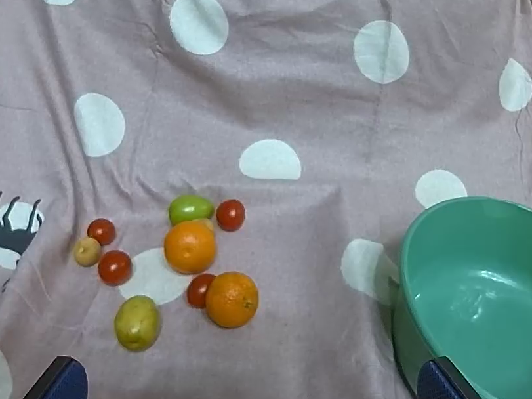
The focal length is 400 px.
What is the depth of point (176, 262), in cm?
33.7
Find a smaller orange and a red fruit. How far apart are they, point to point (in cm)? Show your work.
Smaller orange: at (234, 292), depth ≈ 29.0 cm
Red fruit: at (99, 230), depth ≈ 37.2 cm
Difference across the image ≈ 14.4 cm
Depth difference = 37.2 − 29.0 = 8.2 cm
Distance = √(difference across the image² + depth difference²) = √(14.4² + 8.2²) = 16.6 cm
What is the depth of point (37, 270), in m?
0.316
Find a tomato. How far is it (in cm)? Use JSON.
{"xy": [114, 268], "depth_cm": 33.4}
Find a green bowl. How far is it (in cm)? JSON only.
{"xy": [504, 292], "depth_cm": 31.6}
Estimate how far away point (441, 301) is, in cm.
31.3
